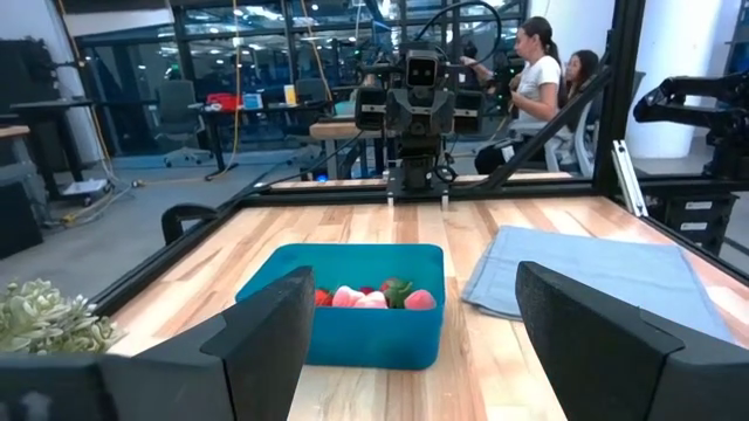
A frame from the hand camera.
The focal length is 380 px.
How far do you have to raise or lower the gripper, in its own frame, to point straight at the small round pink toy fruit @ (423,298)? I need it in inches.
It's 6.1 in down in the gripper's frame.
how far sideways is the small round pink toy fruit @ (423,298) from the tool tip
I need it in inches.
1.3 in to the right, roughly.
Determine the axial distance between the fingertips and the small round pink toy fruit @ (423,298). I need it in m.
0.234 m from the fingertips.
